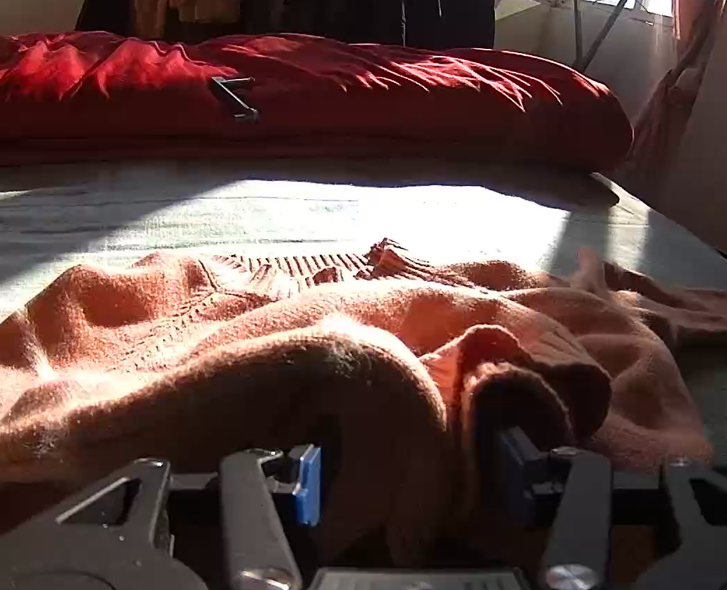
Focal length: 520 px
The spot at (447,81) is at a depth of 764 millimeters.
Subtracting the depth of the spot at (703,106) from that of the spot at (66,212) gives -1140 millimeters.
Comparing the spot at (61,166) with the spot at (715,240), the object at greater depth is the spot at (715,240).
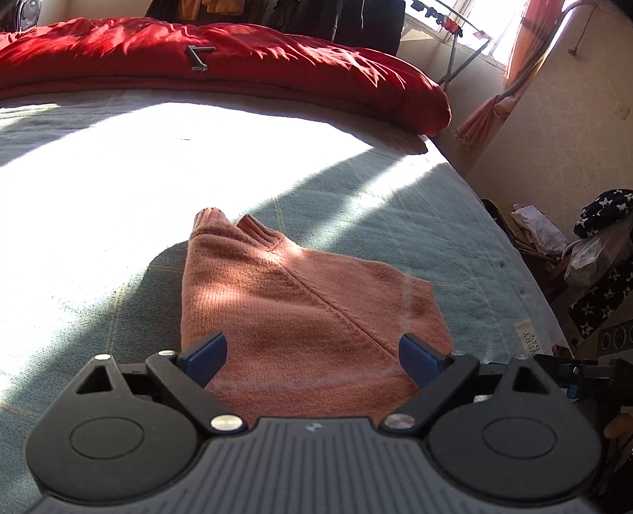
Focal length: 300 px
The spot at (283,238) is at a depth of 284 millimeters.
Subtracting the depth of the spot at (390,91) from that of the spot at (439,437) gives -642 millimeters.
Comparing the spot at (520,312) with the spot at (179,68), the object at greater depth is the spot at (179,68).
